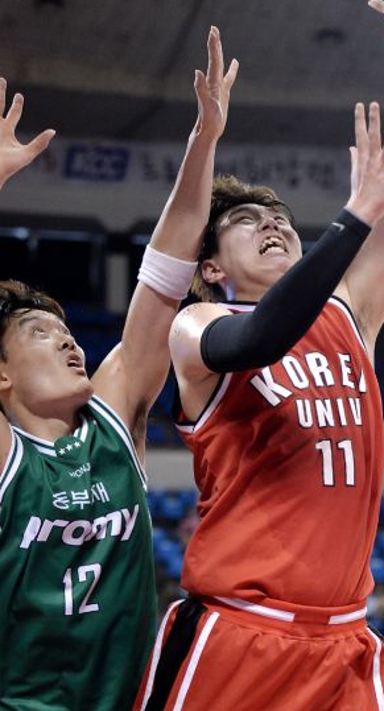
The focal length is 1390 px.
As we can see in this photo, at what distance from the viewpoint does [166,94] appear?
20.3m

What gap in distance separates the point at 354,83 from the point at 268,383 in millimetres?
18391

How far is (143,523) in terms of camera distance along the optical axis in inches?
128

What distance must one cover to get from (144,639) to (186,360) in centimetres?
65

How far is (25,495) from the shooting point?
3105mm

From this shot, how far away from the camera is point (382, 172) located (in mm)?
3063

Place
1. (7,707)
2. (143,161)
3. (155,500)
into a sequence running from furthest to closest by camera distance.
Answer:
(143,161), (155,500), (7,707)

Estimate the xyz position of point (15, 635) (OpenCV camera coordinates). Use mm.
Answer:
(-390, 616, 3051)

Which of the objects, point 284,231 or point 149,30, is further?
point 149,30

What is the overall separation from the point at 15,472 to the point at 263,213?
904 mm

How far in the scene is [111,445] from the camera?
10.9 feet

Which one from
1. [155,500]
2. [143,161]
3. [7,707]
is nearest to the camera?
[7,707]

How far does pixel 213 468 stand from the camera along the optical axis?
319cm

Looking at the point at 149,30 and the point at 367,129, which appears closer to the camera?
the point at 367,129

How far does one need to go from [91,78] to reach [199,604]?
57.3 feet

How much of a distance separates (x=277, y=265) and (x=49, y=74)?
16716 mm

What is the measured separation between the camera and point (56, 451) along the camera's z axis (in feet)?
10.7

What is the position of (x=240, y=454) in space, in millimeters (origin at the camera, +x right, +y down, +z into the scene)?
(110, 224, 3142)

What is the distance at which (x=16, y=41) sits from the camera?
19174 mm

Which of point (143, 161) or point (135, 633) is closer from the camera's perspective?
point (135, 633)

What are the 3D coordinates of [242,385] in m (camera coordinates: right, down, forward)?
(0.11, 0.07, 3.17)

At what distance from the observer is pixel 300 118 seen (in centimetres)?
2148

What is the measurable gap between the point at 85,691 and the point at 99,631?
0.45 ft
